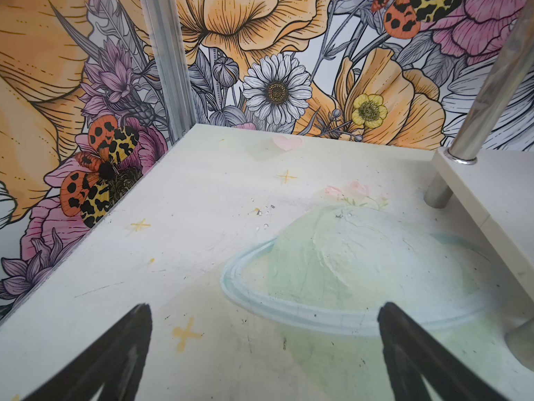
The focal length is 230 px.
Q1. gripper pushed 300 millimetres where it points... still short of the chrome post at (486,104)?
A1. No

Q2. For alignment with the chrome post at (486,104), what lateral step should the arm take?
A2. 204 millimetres right

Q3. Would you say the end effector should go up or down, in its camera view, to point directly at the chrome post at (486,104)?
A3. Up

